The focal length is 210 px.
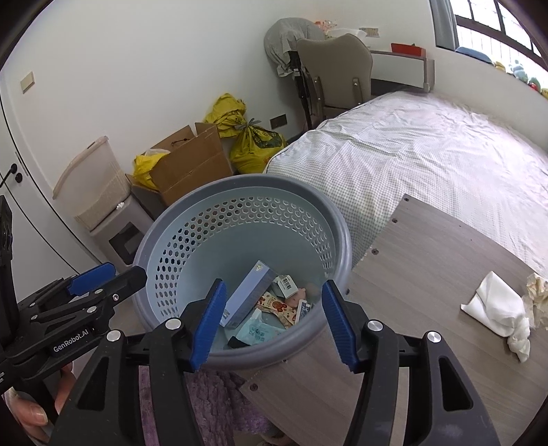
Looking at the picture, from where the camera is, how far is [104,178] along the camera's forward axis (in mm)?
668

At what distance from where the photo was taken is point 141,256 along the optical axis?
22.9 cm

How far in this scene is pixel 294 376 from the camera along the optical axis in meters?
0.143

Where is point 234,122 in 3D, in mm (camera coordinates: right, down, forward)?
(-233, -593, 1140)

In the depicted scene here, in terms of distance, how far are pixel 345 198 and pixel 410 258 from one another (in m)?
0.246

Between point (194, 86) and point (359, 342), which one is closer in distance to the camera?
point (359, 342)

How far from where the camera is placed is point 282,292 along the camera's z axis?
0.372 m

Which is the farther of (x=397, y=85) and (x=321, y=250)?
(x=397, y=85)

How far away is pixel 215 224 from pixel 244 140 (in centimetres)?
102.5

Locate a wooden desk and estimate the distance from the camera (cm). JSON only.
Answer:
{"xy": [429, 275], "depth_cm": 17.3}

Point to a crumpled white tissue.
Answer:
(495, 310)

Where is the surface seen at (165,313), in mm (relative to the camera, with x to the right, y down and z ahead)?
(-134, 110, 219)

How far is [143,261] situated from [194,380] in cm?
19.9

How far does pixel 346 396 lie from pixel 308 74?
147.4 cm

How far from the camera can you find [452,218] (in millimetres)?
209

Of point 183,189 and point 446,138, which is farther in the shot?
point 183,189

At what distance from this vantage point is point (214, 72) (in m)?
1.024

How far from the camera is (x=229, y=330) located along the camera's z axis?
38.0cm

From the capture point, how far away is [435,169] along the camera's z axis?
1.359 feet
